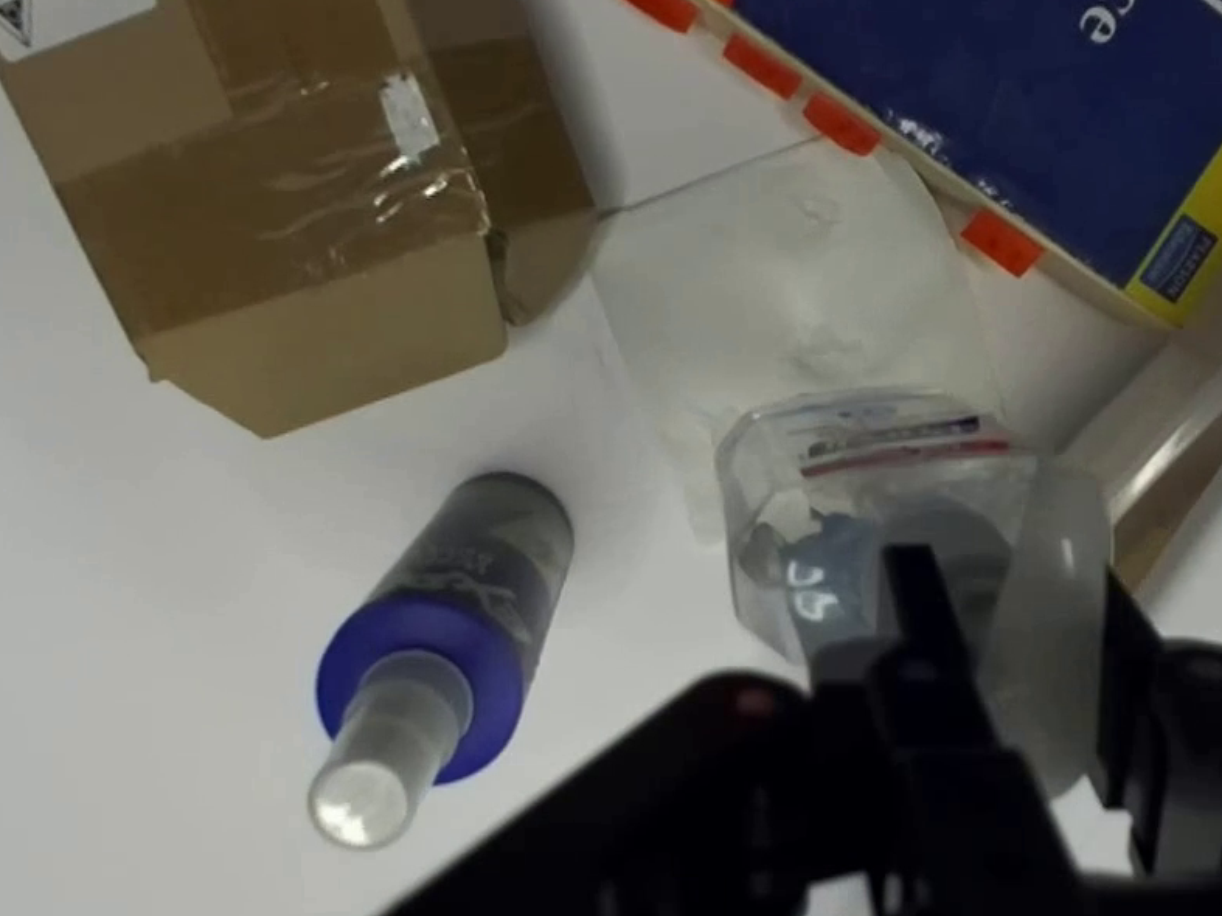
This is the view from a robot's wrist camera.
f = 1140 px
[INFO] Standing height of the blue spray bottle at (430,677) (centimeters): 19.6
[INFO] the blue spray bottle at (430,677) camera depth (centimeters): 26.6
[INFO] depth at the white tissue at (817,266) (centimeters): 40.2
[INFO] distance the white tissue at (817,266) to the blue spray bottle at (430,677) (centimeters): 20.6
